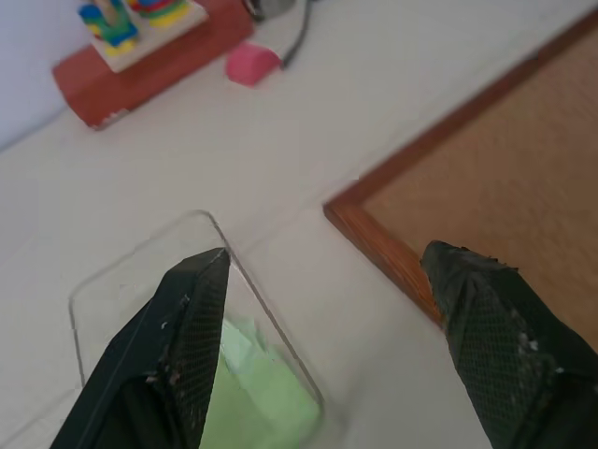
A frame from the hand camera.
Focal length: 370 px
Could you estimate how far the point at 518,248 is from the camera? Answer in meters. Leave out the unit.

0.208

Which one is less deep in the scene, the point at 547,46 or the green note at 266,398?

green note at 266,398

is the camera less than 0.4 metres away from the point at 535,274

yes

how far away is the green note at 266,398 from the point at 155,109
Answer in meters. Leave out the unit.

0.383

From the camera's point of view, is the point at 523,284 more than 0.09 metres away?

no

